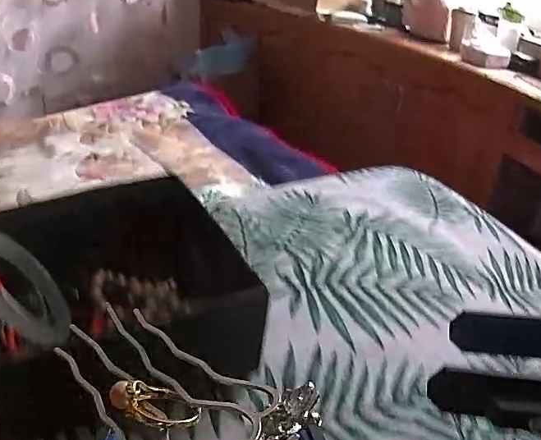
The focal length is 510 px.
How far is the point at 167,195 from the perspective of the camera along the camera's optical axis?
0.999ft

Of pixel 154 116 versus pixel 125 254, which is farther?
pixel 154 116

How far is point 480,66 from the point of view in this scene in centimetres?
133.0

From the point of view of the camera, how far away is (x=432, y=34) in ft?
5.190

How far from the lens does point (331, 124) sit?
1753 mm

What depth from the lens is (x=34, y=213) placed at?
10.67 inches

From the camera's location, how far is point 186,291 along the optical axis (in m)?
0.277

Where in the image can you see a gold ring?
(158,401)

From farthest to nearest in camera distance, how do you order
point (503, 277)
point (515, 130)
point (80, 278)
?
point (515, 130)
point (503, 277)
point (80, 278)

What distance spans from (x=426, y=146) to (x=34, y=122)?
1.117m

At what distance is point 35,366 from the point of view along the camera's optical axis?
0.577 feet

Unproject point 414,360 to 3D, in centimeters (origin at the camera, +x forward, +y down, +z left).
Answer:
(27.1, 7.7, -8.3)

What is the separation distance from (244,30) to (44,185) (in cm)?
127.5

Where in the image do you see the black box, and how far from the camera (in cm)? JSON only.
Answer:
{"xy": [146, 290], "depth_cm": 26.3}

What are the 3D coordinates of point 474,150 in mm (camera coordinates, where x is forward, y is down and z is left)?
(1338, -211, -571)

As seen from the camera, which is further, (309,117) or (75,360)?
(309,117)

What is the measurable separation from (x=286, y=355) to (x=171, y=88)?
1.376m

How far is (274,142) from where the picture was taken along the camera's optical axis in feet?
4.052

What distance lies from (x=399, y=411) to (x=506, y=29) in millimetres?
1603

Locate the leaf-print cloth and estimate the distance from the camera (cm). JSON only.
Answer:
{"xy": [375, 265], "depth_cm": 34.7}
